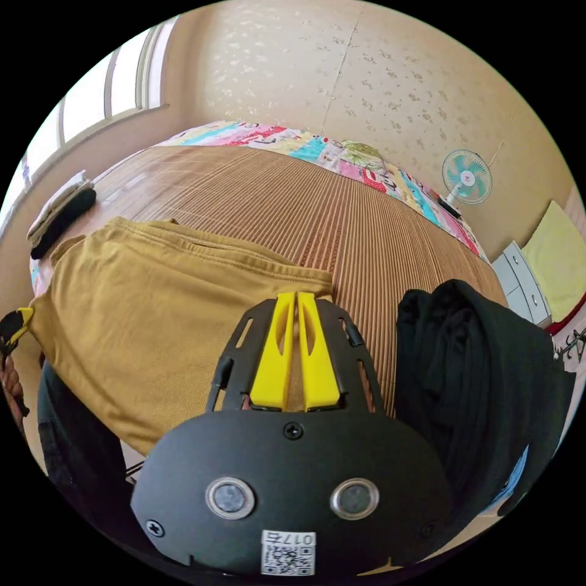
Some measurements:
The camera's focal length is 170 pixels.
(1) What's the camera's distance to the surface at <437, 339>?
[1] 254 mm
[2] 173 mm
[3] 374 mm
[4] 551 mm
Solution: 2
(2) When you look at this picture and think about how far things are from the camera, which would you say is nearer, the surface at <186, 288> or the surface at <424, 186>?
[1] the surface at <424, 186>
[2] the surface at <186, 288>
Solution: 2
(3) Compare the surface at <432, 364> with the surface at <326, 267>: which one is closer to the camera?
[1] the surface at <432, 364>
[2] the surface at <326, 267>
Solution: 1
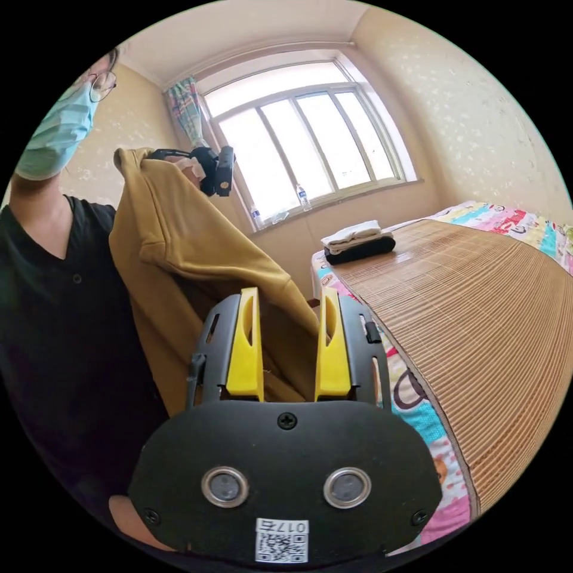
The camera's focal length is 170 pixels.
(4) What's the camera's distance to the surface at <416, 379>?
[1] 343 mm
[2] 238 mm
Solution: 2
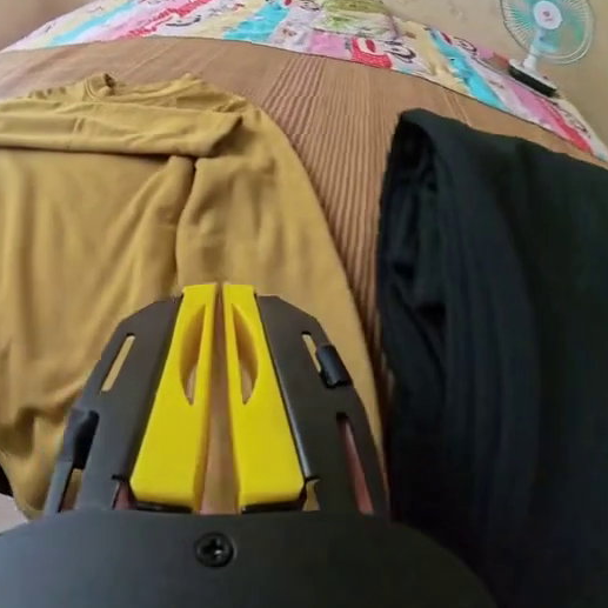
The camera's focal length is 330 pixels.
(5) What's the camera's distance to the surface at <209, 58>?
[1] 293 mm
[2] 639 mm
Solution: 2
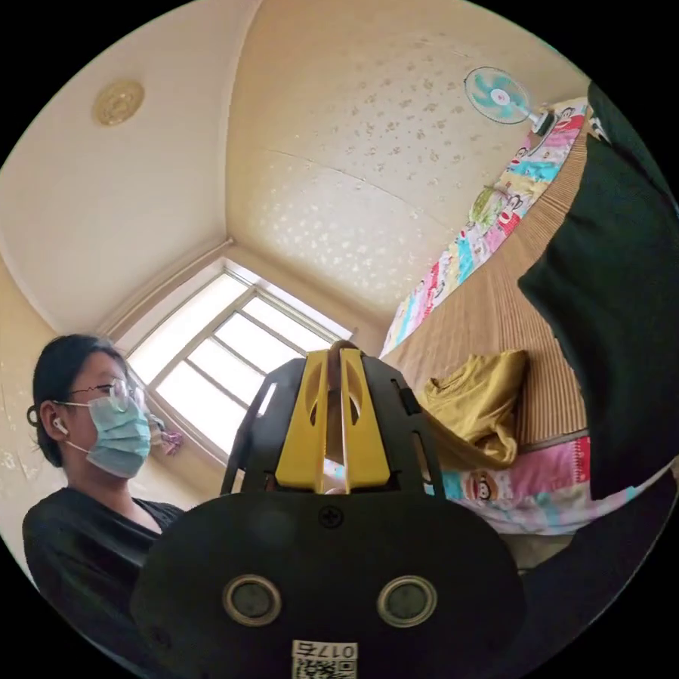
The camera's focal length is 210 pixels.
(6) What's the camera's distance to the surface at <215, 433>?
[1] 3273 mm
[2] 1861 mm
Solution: 2
